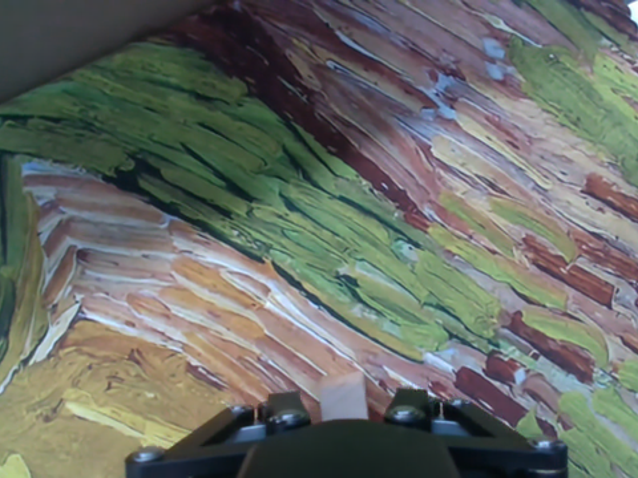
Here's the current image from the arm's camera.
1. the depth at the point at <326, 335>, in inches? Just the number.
10.7
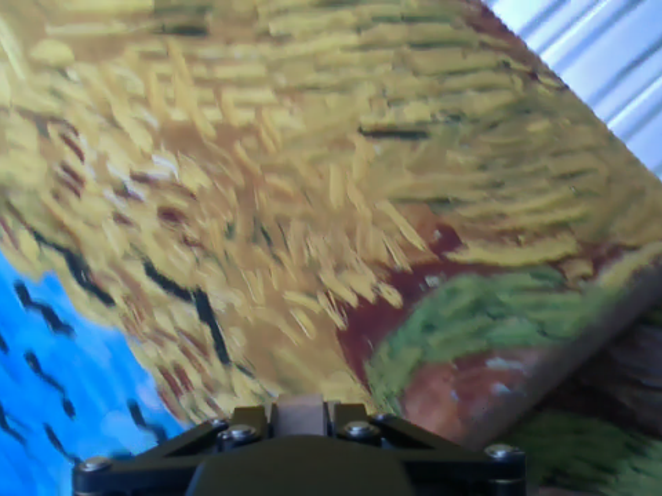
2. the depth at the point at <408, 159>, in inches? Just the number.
21.0
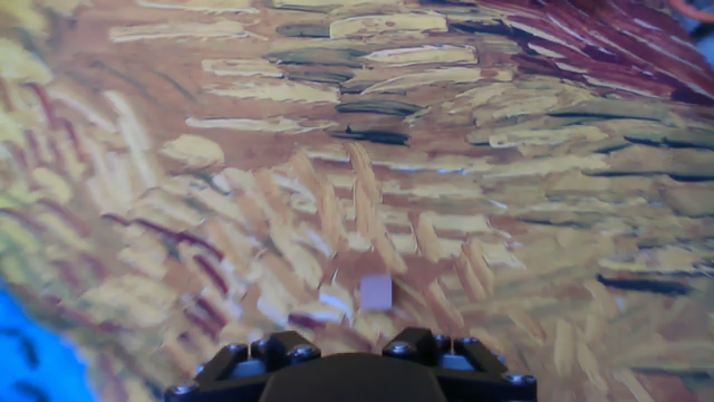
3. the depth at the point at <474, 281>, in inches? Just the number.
12.6
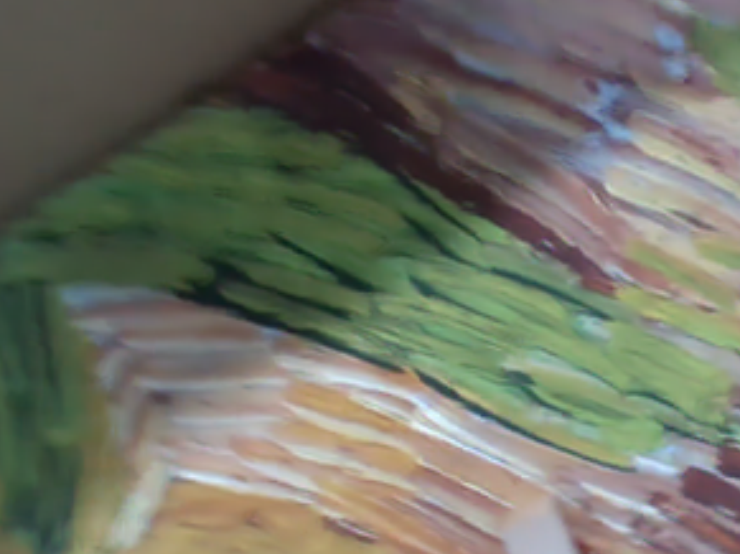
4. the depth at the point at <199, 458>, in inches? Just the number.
15.4
